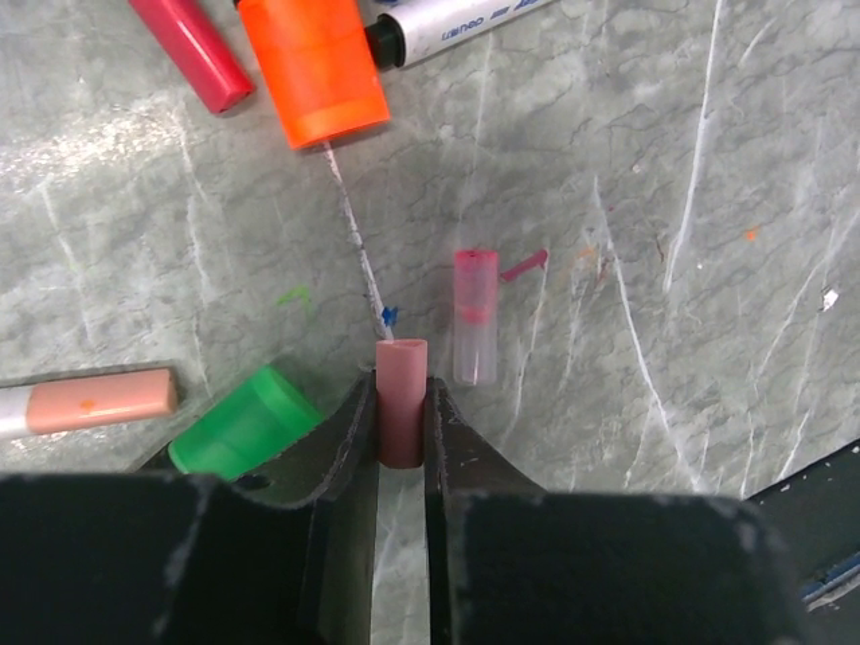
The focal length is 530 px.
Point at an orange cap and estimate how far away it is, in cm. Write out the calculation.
Location: (309, 43)
Endpoints: (263, 76), (366, 44)
Size in pixels = sqrt((366 - 263)**2 + (76 - 44)**2) = 108 px
Physical size ~ 2.5 cm
Depth = focal length * physical size / size in pixels = 530 * 2.5 / 108 = 12.3 cm
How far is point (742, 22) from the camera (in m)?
0.167
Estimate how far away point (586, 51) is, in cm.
15.4
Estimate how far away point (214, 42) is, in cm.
11.6
